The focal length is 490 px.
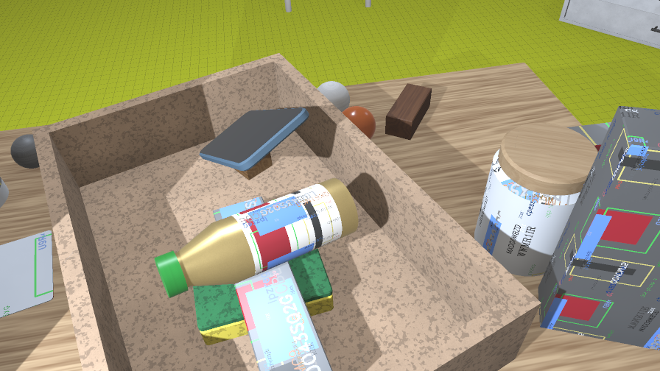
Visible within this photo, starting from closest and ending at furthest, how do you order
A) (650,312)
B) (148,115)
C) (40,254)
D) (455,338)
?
(455,338) → (650,312) → (40,254) → (148,115)

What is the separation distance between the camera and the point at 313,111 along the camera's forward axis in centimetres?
48.7

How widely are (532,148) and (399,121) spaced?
195 millimetres

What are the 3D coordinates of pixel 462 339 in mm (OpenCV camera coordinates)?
(79, 92, 290)

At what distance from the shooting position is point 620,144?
0.864 ft

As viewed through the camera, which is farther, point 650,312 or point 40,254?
point 40,254

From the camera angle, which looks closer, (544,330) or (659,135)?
(659,135)

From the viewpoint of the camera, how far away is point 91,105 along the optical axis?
5.943 feet

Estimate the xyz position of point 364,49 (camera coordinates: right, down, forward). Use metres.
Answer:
(0.146, -0.566, 2.028)

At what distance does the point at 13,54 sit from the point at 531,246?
2.413 metres

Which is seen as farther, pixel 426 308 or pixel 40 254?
pixel 40 254

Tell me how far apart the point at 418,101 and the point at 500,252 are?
0.723 feet

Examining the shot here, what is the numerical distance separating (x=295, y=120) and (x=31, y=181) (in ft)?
1.064

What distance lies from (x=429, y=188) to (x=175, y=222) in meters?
0.251

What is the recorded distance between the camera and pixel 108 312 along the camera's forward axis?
36.6 cm

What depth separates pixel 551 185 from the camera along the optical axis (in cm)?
33.5

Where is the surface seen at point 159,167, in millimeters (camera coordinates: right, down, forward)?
(-184, -19, 525)

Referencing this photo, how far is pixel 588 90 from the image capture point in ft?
5.728

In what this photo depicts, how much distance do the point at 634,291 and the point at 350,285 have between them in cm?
20.3

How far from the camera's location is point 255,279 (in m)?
0.368

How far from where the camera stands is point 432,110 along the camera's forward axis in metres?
0.583

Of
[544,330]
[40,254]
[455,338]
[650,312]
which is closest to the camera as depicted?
[455,338]

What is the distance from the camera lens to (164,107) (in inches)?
19.76
